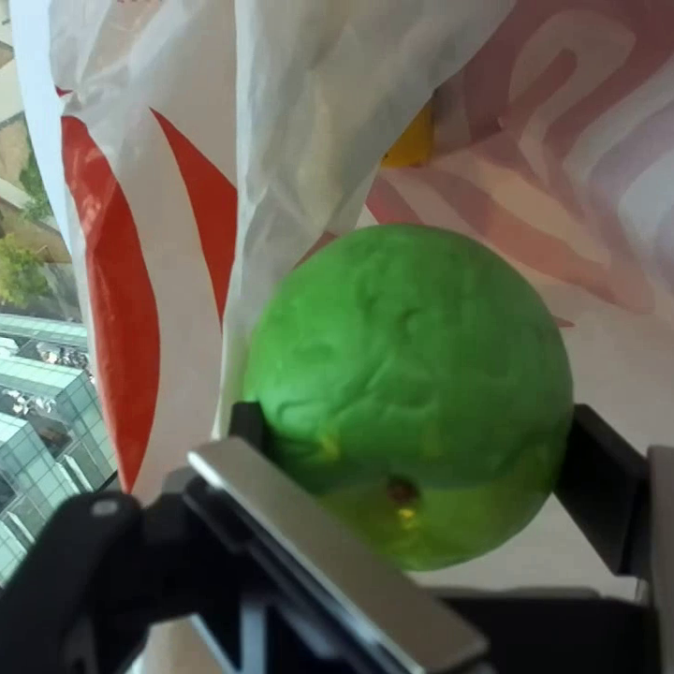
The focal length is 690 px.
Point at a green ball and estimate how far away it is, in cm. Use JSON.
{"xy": [408, 374], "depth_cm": 12.8}
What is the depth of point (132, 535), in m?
0.105
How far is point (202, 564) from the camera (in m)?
0.114
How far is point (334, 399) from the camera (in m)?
0.132
